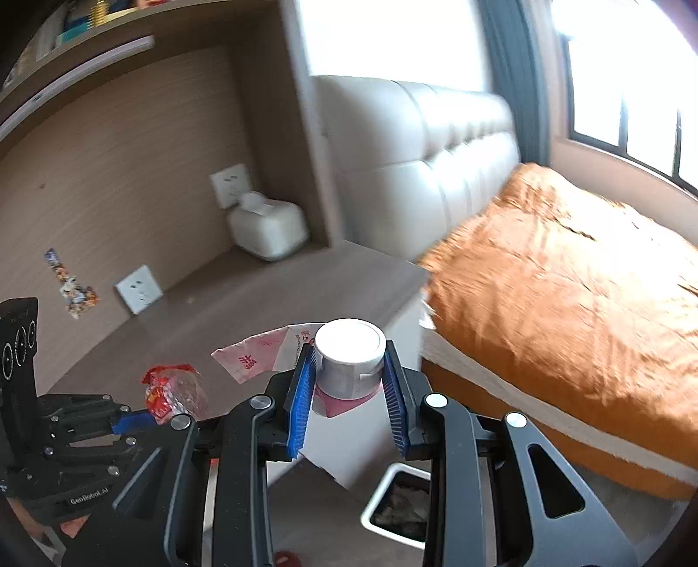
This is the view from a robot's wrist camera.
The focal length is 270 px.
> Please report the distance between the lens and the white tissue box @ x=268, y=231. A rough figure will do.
19 in.
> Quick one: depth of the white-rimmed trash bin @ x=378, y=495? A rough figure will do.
21 in.
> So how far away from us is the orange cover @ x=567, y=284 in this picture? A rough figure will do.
27 in.
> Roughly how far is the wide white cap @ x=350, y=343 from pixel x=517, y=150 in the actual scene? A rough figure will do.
81 in.
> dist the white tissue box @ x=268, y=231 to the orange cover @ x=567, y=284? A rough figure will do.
36 in.
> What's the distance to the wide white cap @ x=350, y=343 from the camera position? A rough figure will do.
4 in.
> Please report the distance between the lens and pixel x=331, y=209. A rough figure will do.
19 in.
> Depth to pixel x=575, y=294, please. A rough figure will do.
25 in.
